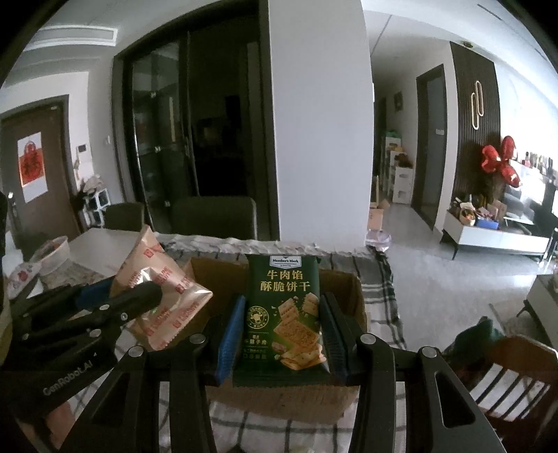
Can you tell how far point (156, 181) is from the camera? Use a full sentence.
The depth of point (156, 181) is 1.67m.
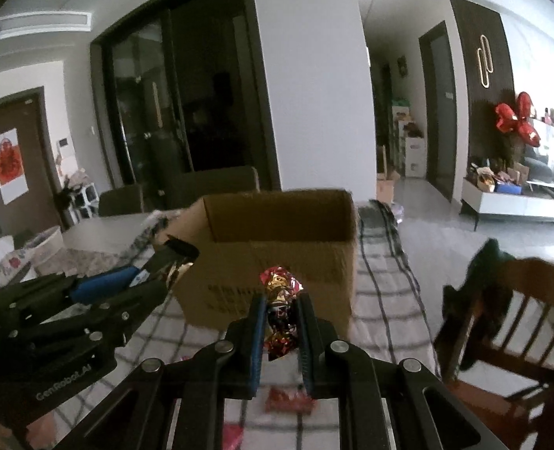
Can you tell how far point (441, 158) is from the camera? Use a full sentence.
The depth of point (441, 158) is 2.50m.
